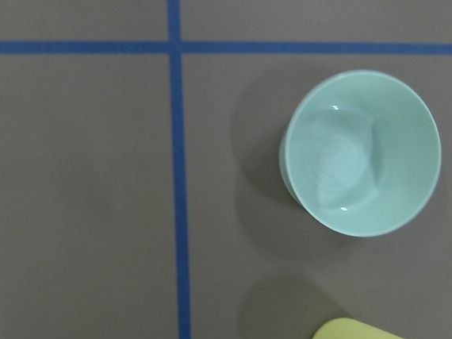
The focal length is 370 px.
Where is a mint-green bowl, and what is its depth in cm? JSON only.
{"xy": [361, 151], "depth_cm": 31.0}
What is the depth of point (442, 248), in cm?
32.4
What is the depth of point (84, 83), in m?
0.28
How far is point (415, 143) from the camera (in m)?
0.29
